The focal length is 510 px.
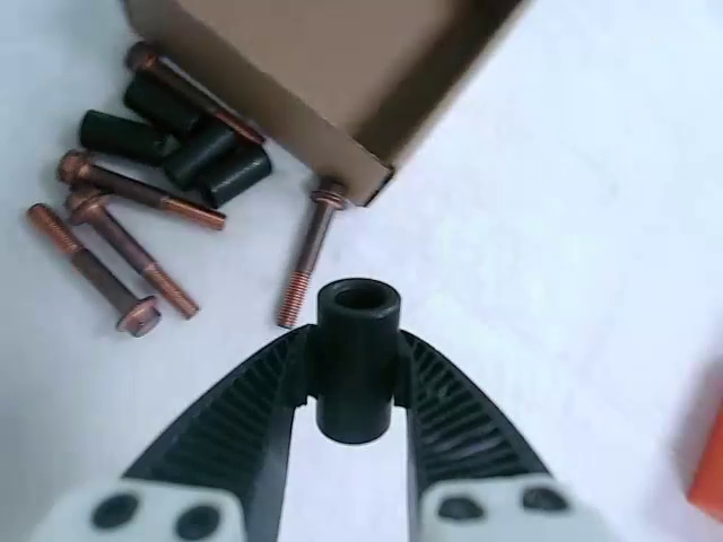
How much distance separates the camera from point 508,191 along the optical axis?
0.28 m

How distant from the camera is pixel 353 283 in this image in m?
0.14

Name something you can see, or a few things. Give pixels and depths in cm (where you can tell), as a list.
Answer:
- held sleeve [356, 311]
- cardboard box [282, 96]: 22.5 cm

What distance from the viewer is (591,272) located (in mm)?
287

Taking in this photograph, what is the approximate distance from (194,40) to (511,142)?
0.564 feet

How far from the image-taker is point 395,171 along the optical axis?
227mm

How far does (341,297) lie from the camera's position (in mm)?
136

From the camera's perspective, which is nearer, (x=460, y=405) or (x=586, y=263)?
(x=460, y=405)

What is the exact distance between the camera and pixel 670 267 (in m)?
0.30

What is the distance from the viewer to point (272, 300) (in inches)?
9.51

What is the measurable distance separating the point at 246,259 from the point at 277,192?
37mm

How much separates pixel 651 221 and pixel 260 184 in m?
0.23

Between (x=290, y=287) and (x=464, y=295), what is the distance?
91 millimetres

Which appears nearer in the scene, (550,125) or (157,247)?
(157,247)

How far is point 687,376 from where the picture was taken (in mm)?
291

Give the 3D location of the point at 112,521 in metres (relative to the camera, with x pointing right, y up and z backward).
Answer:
(-0.037, -0.036, -0.073)

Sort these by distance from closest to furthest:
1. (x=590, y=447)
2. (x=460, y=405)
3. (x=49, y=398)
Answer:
(x=460, y=405), (x=49, y=398), (x=590, y=447)

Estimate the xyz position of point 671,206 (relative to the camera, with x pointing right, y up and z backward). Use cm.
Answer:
(18.1, 3.9, -30.9)
